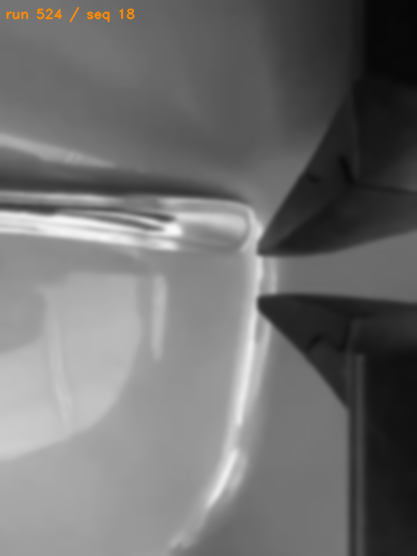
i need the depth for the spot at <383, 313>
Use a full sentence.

By my estimate, the spot at <383, 313> is 6.2cm from the camera.

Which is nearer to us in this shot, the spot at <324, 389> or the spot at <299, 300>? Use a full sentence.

Depth-wise, of the spot at <324, 389> and the spot at <299, 300>, the nearer is the spot at <299, 300>.

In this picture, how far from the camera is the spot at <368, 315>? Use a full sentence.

The distance from the camera to the spot at <368, 315> is 5.8cm.

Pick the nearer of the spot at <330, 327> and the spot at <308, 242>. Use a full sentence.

Looking at the spot at <330, 327> and the spot at <308, 242>, what sits nearer the lens is the spot at <330, 327>.

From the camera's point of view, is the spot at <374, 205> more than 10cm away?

No.

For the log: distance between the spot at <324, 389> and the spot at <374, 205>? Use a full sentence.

The actual distance between the spot at <324, 389> and the spot at <374, 205> is close to 10.3cm.

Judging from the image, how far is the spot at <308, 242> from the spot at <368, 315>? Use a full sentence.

Measured in 3D, the distance from the spot at <308, 242> to the spot at <368, 315> is 3.5cm.

